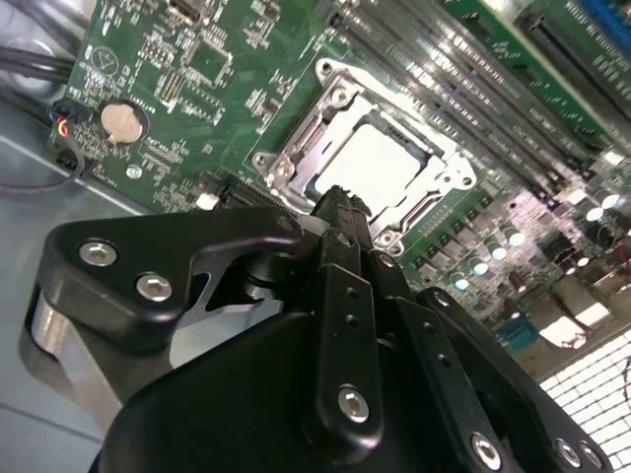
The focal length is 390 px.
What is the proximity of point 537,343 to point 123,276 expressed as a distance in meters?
0.26

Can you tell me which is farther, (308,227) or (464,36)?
(464,36)

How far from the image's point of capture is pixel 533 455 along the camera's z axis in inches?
3.04

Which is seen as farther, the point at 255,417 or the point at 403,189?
the point at 403,189

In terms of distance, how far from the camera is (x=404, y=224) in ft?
0.71

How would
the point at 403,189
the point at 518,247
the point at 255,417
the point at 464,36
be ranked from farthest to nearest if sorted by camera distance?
the point at 518,247, the point at 403,189, the point at 464,36, the point at 255,417

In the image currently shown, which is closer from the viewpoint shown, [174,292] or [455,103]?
[174,292]

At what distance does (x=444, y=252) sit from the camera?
0.744 ft

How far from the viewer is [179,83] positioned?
0.18 meters

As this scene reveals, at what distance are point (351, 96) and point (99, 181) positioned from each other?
14.3cm

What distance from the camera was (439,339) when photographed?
8.9cm

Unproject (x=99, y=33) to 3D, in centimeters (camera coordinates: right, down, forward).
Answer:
(-9.6, -9.1, 17.3)

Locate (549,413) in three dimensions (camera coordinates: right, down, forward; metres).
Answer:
(0.052, 0.039, 0.085)

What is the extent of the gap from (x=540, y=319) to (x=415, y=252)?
84 millimetres

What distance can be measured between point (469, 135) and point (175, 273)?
0.17 m

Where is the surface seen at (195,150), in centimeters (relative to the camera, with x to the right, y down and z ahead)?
(-6.1, -4.4, 20.2)

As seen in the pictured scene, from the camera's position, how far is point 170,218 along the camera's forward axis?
89mm

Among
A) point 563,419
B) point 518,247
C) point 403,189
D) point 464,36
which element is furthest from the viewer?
point 518,247

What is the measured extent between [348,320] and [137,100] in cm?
16.4

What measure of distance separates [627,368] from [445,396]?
19.7 cm

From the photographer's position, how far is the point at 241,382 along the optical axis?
65mm

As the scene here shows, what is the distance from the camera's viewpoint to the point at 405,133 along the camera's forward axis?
19.0 centimetres

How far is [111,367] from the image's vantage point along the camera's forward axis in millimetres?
64
